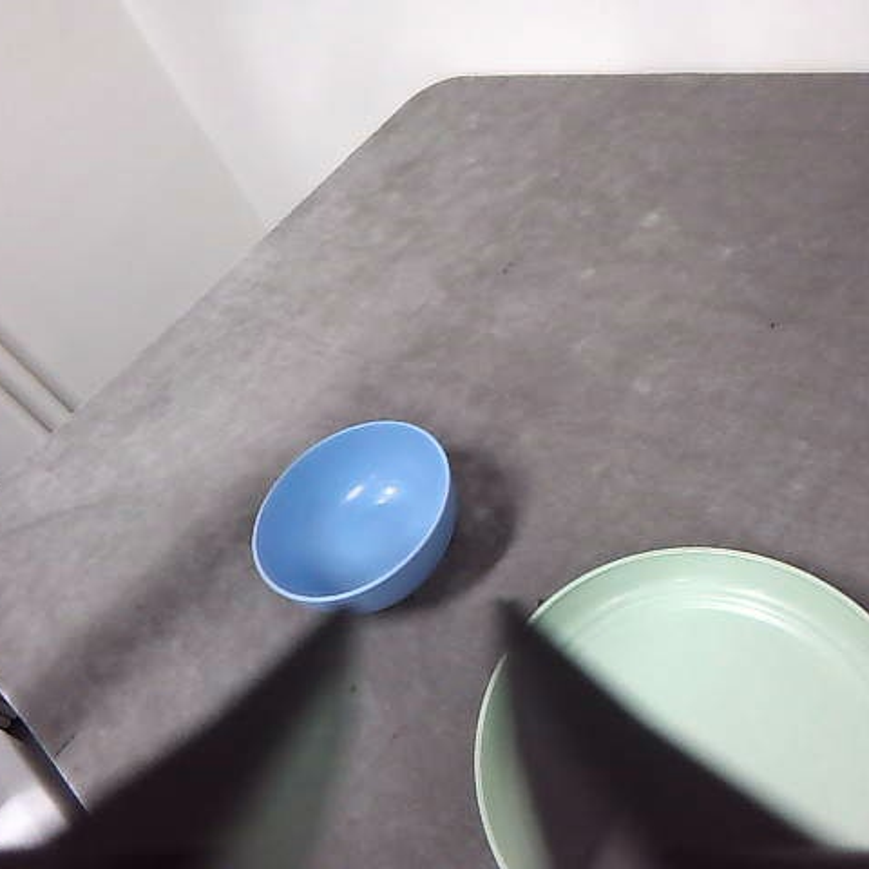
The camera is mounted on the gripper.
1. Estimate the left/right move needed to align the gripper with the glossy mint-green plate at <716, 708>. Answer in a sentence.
For the fingers to line up with the glossy mint-green plate at <716, 708>, the hand should shift 0.139 metres right.
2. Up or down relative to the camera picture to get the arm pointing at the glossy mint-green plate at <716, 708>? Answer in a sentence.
As shown by the wrist cam, the gripper reaches the glossy mint-green plate at <716, 708> in aim by moving down.
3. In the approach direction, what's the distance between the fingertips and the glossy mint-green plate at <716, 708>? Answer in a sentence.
Depth-wise, along the approach, the glossy mint-green plate at <716, 708> lies in front of the fingers by 0.212 metres.
